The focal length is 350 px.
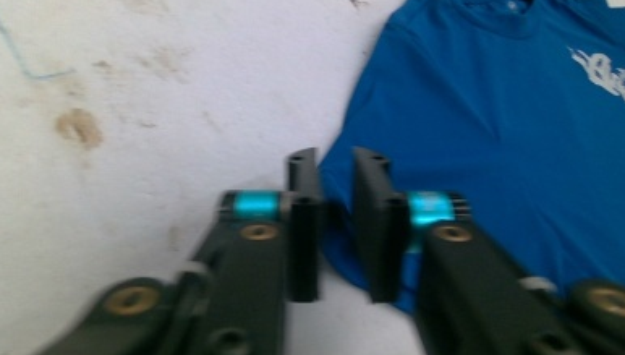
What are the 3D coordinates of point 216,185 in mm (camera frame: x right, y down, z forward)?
(-34, 3, 123)

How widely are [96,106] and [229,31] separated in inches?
2.75

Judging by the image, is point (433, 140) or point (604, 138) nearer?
point (433, 140)

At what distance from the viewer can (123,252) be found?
102 millimetres

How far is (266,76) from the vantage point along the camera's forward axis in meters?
0.156

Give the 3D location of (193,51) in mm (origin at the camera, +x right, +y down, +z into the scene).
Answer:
(-51, -54, 148)

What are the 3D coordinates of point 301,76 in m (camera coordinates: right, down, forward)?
(-0.005, -0.047, 0.165)

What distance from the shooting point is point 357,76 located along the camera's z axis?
18.0 centimetres

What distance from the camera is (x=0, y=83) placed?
0.365 ft

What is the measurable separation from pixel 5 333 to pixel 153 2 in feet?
0.441

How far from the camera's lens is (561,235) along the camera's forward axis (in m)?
0.173

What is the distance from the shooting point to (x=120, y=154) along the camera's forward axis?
115 mm

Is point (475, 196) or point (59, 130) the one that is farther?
point (475, 196)

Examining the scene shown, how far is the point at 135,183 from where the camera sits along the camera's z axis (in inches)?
4.44

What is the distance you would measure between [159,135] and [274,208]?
0.066m

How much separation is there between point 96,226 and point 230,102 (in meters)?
0.068

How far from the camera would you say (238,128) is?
0.452ft

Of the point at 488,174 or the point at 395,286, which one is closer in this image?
the point at 395,286

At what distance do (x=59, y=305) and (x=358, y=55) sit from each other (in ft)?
0.547

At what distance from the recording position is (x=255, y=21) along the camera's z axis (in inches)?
6.73

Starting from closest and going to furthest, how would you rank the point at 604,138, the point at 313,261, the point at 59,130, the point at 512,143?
the point at 313,261 < the point at 59,130 < the point at 512,143 < the point at 604,138

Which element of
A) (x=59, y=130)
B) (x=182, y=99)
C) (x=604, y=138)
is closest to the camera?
(x=59, y=130)

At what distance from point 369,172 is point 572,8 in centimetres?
36.6
